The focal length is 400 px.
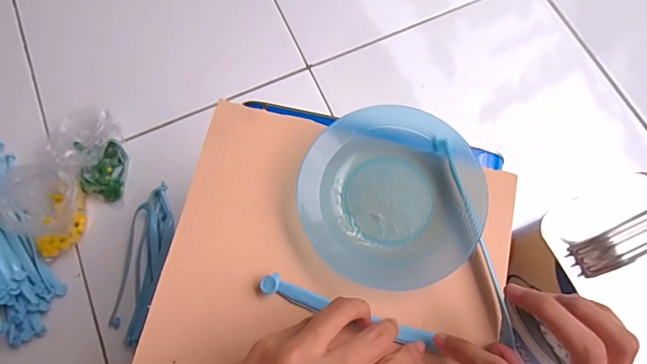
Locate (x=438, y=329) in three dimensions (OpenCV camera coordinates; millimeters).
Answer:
(80, 102, 279)

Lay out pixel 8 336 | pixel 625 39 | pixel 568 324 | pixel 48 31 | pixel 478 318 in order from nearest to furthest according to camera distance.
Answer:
pixel 568 324
pixel 478 318
pixel 8 336
pixel 48 31
pixel 625 39

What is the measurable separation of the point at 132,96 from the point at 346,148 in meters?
0.703

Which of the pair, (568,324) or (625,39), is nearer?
(568,324)

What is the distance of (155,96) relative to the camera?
87.3 centimetres

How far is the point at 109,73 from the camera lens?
809 millimetres

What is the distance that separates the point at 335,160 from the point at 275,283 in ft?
0.326

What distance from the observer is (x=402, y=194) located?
309 millimetres

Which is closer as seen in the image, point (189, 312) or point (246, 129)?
point (189, 312)

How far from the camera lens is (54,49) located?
72.8 centimetres

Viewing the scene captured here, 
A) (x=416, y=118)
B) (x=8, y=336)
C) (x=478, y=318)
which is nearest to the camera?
(x=478, y=318)

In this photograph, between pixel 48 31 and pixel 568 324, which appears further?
pixel 48 31

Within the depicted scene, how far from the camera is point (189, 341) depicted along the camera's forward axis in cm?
28.2

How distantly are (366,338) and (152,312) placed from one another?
0.516ft

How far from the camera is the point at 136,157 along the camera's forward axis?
0.582 meters

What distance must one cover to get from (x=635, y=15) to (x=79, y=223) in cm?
224.7

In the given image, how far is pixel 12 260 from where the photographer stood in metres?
0.500

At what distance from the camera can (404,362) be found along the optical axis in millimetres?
248

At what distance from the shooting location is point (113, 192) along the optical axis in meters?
0.549

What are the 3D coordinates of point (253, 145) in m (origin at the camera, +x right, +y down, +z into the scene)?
(-0.055, -0.028, 0.318)

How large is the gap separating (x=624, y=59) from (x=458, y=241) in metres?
2.152

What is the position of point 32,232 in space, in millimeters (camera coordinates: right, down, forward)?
(-375, 65, 521)

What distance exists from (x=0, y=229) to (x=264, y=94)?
38.2 cm
